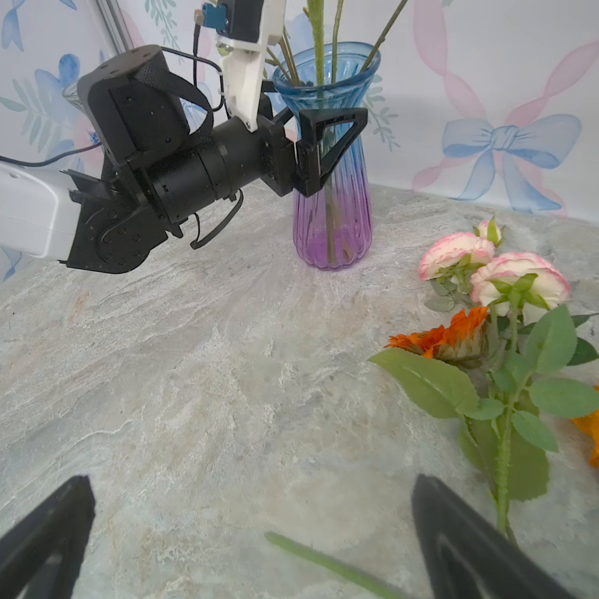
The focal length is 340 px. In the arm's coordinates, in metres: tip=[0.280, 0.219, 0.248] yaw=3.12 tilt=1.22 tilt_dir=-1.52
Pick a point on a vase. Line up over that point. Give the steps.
Vase: pixel (334, 219)
Where the gripper would land: (309, 584)
Gap right in the picture ≈ 0.076 m
Gap up in the picture ≈ 0.321 m
Picture right, in the arm's axes = (cos(yaw), sin(yaw)) = (cos(3.12), sin(3.12)) = (-1.000, 0.022)
Picture up, in the arm's axes = (-sin(yaw), cos(yaw)) = (-0.022, -1.000)
Move = gap right · picture right + gap up · picture up = 0.076 · (-1.000, 0.022) + 0.321 · (-0.022, -1.000) = (-0.083, -0.319) m
Target = tip + move = (0.280, 0.219) + (-0.083, -0.319) = (0.197, -0.100) m
Length of the move = √((-0.083)² + (-0.319)²) = 0.330 m
Already lined up (within 0.02 m)? 0.330 ≥ 0.02, so no
